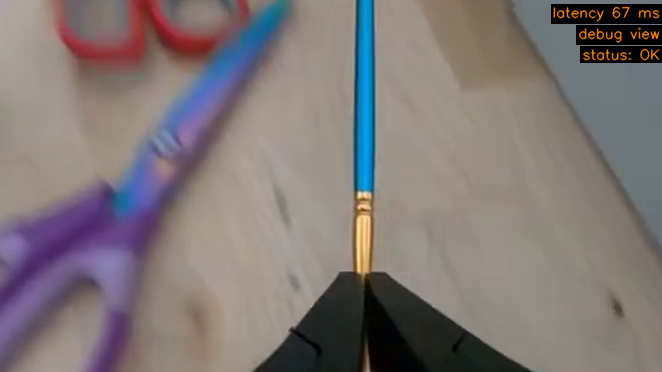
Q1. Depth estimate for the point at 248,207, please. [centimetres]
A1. 16.3 cm.

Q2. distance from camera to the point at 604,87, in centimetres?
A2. 16.9 cm.

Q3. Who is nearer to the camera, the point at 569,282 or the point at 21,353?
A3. The point at 21,353.

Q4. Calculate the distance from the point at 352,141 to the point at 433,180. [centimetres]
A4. 3.2 cm.

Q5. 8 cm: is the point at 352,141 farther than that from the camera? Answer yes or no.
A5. Yes.

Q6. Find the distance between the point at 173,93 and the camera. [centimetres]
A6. 18.3 cm.

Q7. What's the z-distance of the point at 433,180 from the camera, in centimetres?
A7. 17.2 cm.

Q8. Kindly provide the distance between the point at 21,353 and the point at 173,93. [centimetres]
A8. 10.1 cm.

